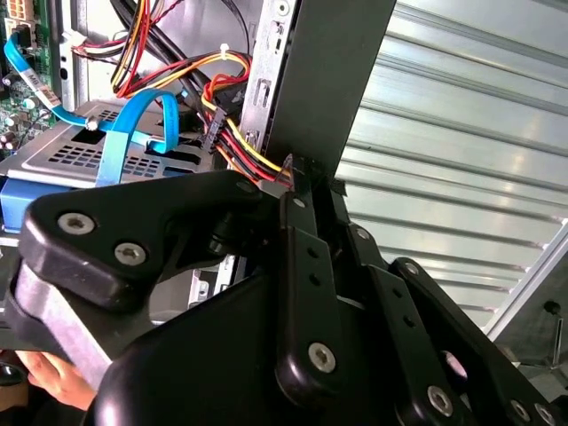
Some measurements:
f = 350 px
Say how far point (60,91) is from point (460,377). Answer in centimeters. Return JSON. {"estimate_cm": 33.1}
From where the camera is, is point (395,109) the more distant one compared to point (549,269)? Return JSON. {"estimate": false}
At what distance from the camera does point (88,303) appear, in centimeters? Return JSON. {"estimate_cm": 6.7}
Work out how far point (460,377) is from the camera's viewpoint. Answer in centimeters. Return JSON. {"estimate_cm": 9.2}
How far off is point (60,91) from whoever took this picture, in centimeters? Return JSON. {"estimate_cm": 28.5}
